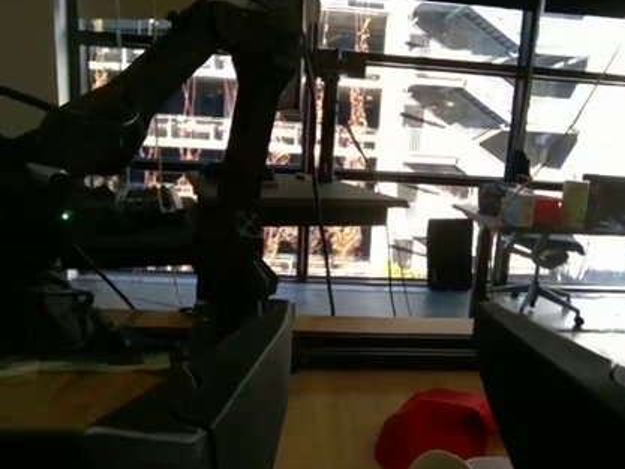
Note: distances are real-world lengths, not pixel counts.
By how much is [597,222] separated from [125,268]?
2153 millimetres

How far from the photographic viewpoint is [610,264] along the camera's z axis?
11.237 ft

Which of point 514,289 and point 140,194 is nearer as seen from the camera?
point 140,194

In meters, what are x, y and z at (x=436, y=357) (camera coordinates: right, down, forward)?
(0.160, 0.158, 0.610)

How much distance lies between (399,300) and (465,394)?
2.781 m

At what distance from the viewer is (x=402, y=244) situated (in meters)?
3.493

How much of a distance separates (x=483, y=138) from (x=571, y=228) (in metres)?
1.407

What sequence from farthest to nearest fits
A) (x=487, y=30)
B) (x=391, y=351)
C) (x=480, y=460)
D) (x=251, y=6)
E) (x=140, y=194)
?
(x=487, y=30)
(x=140, y=194)
(x=391, y=351)
(x=251, y=6)
(x=480, y=460)

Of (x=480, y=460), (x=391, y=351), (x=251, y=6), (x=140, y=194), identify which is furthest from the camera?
(x=140, y=194)

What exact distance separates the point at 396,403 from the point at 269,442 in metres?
0.471

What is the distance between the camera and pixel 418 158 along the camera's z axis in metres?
3.423

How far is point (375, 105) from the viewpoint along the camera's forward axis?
11.059ft

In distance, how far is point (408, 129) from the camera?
3393 millimetres

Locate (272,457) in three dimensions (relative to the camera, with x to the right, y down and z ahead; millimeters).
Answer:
(-7, 40, 87)

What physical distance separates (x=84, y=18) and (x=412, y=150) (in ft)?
7.626

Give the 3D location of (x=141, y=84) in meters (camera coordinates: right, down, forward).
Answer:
(-0.155, -0.137, 0.451)

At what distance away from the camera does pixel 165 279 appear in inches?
117.33

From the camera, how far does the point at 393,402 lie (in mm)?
523

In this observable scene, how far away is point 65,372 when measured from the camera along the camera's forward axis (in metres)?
0.561

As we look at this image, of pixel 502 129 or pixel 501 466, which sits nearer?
pixel 501 466

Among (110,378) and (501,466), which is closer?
(501,466)

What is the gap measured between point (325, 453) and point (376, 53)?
10.636 ft

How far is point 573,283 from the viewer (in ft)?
11.309
